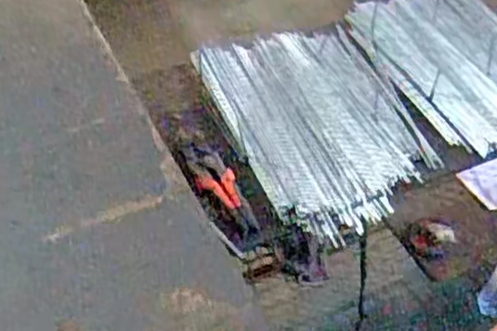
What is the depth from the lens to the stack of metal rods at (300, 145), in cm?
103.3
